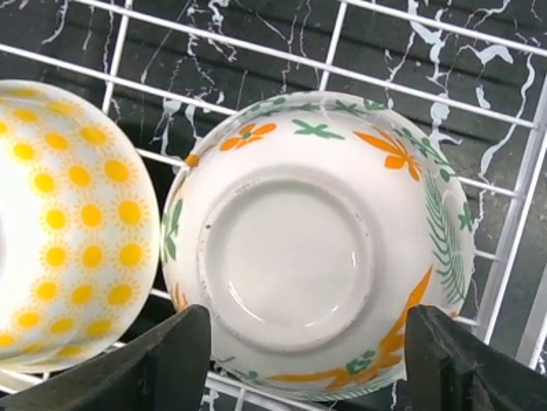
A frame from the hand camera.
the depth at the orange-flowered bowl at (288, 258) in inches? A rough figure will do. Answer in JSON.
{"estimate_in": 6}
